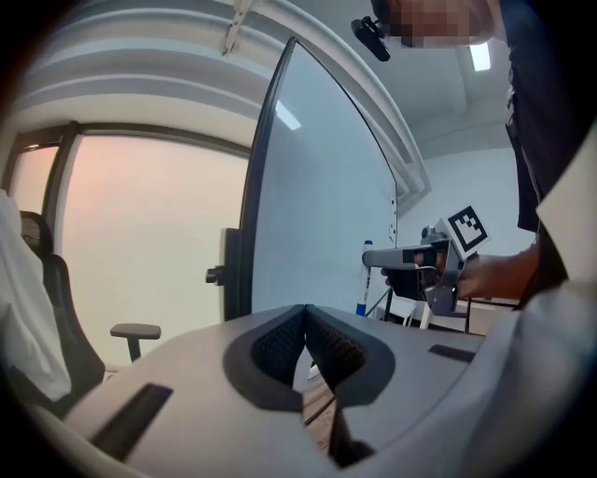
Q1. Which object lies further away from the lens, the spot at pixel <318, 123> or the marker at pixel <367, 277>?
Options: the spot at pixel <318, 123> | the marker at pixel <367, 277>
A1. the spot at pixel <318, 123>

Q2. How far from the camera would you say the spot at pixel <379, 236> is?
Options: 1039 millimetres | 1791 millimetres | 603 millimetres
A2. 603 millimetres

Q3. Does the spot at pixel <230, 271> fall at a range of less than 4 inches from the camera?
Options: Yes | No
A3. No

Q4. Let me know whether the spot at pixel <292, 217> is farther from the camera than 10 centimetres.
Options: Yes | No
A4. Yes

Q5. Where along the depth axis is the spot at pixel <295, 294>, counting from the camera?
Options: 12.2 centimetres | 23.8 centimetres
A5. 23.8 centimetres

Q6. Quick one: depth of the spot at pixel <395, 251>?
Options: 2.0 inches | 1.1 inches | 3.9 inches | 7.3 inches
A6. 7.3 inches

